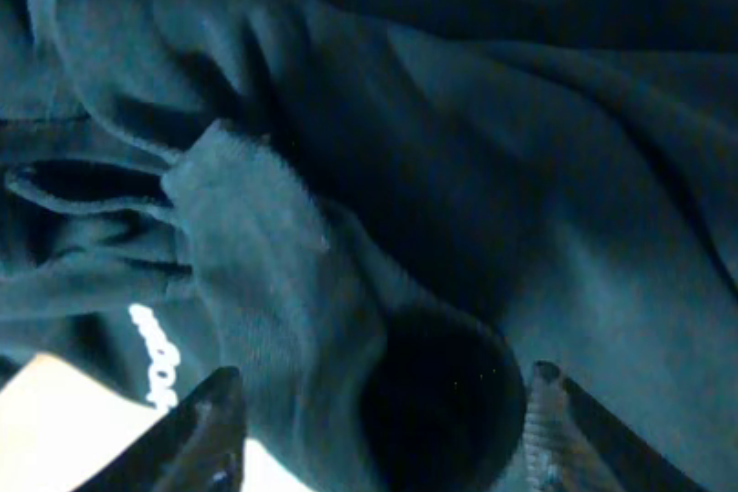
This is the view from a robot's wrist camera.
Counting only the direction the gripper points, the black garment at pixel (x=397, y=117) is ahead of the jaw tips by 50mm.
Per the wrist feed, pointing the jaws at the black garment at pixel (x=397, y=117) needs a move up.
For the fingers to line up with the black garment at pixel (x=397, y=117), the hand should shift 3mm to the right.
